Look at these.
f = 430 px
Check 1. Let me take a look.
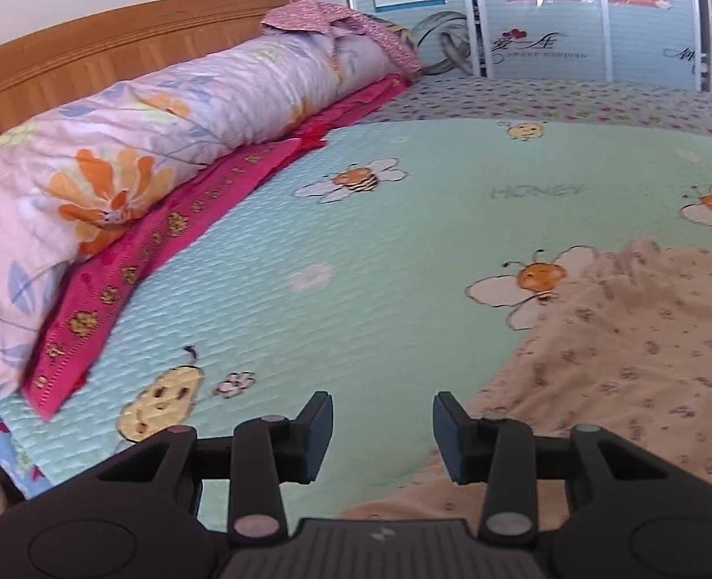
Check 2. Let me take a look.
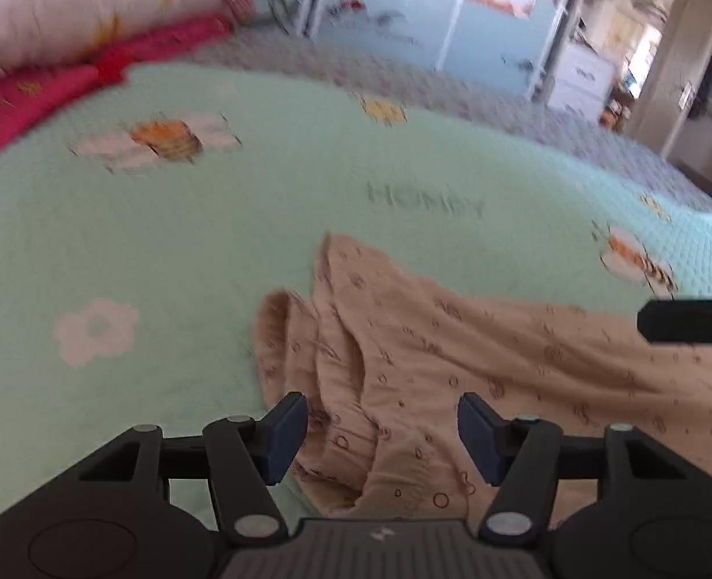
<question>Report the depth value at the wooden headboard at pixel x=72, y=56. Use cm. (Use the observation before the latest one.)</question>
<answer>Roughly 73.6 centimetres</answer>
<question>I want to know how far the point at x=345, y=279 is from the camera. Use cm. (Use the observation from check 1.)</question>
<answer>Roughly 42.9 centimetres</answer>
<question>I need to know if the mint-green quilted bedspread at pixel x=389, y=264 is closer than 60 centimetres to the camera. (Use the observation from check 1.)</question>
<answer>Yes</answer>
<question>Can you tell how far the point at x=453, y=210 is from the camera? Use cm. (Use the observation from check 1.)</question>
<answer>Roughly 50.9 centimetres</answer>
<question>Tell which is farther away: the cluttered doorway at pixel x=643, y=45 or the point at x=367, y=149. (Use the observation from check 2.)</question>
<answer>The cluttered doorway at pixel x=643, y=45</answer>
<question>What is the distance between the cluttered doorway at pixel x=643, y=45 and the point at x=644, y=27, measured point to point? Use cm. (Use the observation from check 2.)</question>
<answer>Roughly 14.6 centimetres</answer>
